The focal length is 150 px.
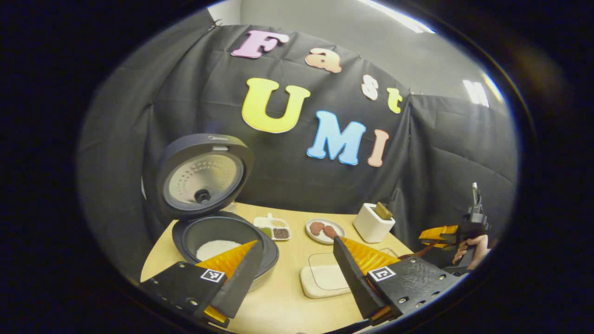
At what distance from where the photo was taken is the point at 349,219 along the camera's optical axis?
915mm

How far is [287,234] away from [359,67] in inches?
52.28

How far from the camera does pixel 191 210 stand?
1.011 feet

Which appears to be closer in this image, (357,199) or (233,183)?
(233,183)

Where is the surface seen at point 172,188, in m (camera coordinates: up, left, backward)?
(-0.042, 0.262, -0.231)

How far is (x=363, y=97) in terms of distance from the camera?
33.50 inches

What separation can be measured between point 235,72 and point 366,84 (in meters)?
0.893

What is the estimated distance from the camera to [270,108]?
2.395 ft

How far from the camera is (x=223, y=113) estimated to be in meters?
0.665

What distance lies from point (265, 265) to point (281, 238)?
0.329m

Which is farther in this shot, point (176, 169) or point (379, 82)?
point (379, 82)

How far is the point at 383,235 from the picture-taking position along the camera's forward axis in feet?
2.034

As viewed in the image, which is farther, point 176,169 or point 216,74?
point 216,74

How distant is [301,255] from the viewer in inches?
20.09

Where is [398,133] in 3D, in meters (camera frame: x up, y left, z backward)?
(0.361, -0.865, -1.013)

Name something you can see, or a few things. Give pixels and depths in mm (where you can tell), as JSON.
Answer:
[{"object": "dark round rice cooker", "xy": [222, 232], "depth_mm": 396}, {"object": "light wooden table", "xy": [288, 301]}]

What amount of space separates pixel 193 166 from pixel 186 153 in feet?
0.213

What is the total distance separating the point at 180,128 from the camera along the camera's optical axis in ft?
1.951
